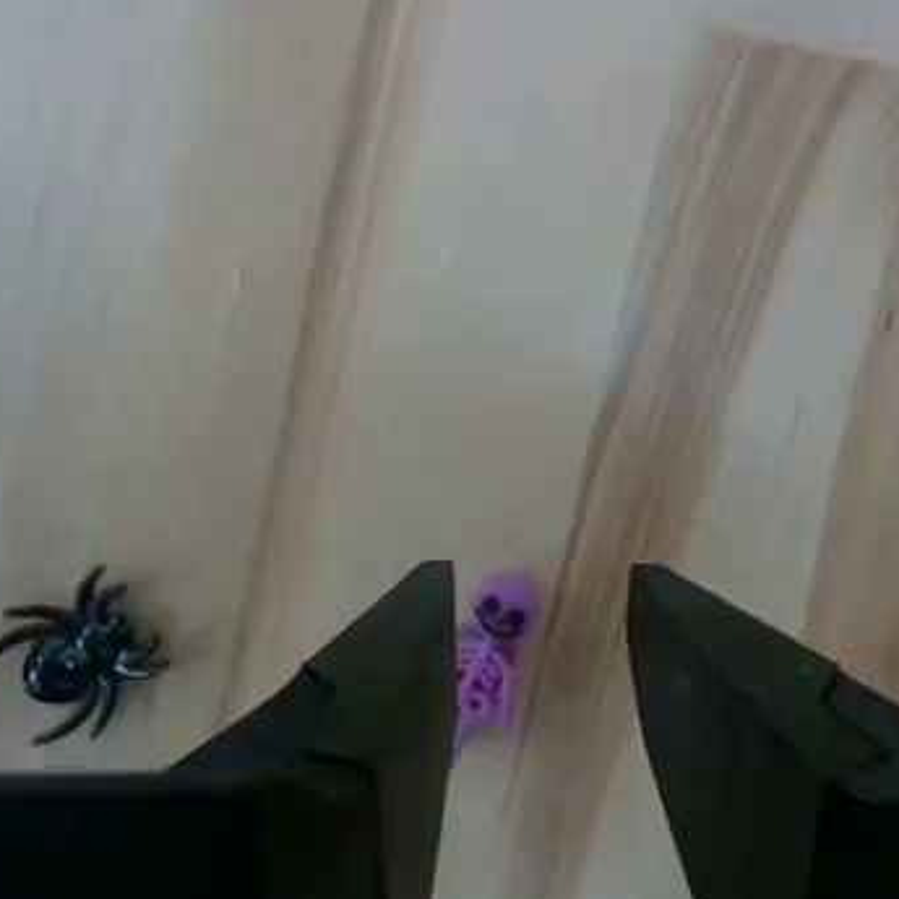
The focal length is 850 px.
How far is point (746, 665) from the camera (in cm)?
7.6
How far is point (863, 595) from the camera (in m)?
0.150
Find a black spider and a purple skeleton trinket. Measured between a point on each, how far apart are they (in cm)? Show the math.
Black spider: at (76, 647), depth ~ 15.4 cm
Purple skeleton trinket: at (493, 660), depth ~ 15.2 cm
Gap in the image plane ~ 7.6 cm
Depth gap = 15.4 - 15.2 = 0.2 cm
Straight-line distance = sqrt(gap in the image plane**2 + depth gap**2) = sqrt(7.6**2 + 0.2**2) = 7.6 cm
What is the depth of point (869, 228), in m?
0.148
